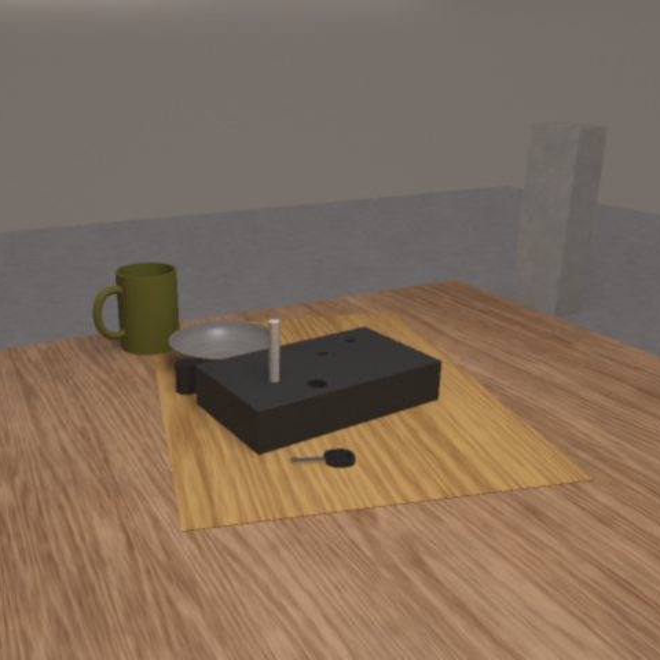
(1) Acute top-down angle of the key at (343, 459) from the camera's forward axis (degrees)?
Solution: 78
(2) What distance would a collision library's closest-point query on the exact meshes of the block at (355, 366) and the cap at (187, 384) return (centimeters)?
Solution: 2.3
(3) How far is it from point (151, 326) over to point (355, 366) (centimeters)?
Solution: 26.6
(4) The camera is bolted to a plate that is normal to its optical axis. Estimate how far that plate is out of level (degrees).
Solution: 70
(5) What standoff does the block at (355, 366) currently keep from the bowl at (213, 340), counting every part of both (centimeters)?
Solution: 1.5
